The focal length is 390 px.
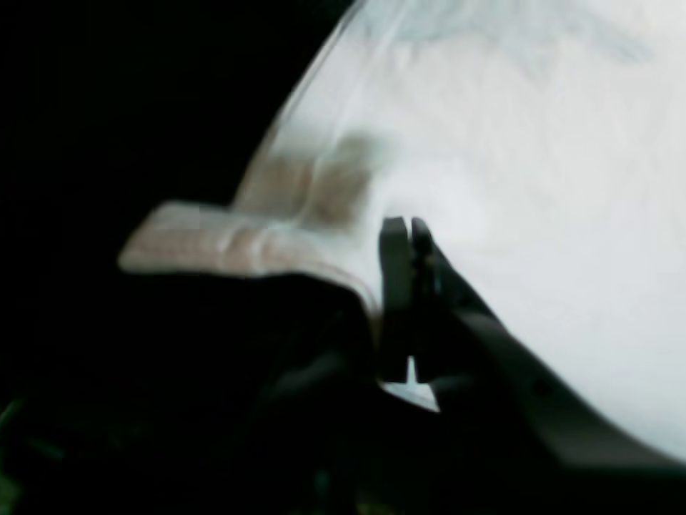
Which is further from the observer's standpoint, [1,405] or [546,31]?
[546,31]

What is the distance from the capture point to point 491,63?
0.944ft

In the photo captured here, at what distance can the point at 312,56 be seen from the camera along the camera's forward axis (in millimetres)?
272

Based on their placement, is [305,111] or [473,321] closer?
[473,321]

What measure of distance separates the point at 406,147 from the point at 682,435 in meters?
0.25

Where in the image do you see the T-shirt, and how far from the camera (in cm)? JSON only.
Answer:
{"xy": [603, 214], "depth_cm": 25.3}

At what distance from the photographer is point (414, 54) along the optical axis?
0.930 ft

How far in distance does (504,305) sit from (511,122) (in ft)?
0.45

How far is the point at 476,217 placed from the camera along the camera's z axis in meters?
0.25

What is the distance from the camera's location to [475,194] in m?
0.25

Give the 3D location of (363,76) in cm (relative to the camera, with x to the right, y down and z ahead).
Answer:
(1.5, -12.7, 27.3)

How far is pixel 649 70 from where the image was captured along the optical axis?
302mm

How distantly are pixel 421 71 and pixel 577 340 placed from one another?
21.4 cm

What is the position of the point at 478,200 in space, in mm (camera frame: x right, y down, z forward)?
(90, -38, 249)

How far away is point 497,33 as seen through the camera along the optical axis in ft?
0.98

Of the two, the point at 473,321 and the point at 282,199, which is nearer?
the point at 473,321

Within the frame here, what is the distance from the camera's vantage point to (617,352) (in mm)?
225

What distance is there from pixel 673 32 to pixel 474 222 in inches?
11.61
